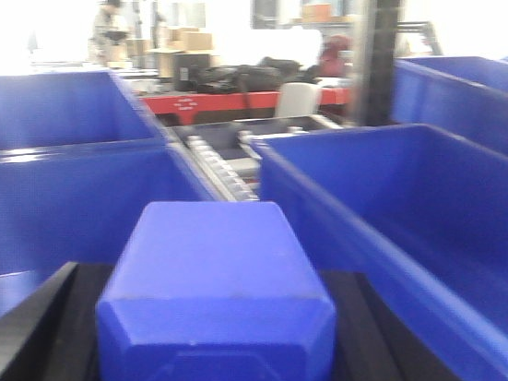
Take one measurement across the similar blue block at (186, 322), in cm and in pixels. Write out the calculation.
Actual size ~ 4.2 cm
Opposite edges: (98, 322), (334, 322)
Size in the image = 334 - 98 = 236 px
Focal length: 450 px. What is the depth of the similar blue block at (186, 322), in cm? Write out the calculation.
Distance from the camera = focal length * actual size / size in the image = 450 * 4.2 / 236 = 8.0 cm
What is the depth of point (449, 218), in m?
0.751
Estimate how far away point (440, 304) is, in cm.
37.0
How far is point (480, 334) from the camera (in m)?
0.331
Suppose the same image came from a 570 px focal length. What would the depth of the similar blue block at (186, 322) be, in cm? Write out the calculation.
Distance from the camera = focal length * actual size / size in the image = 570 * 4.2 / 236 = 10.1 cm
